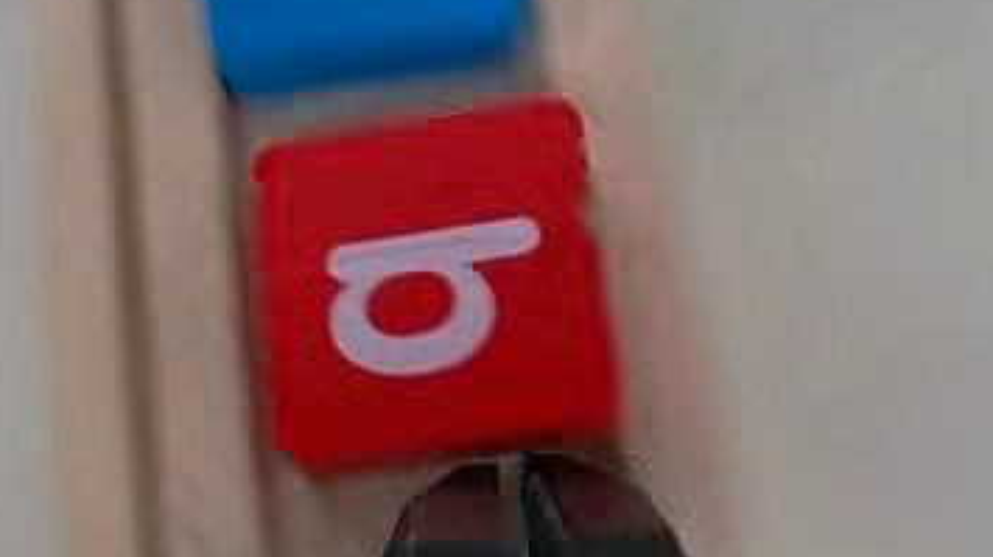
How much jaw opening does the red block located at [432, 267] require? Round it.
3cm.
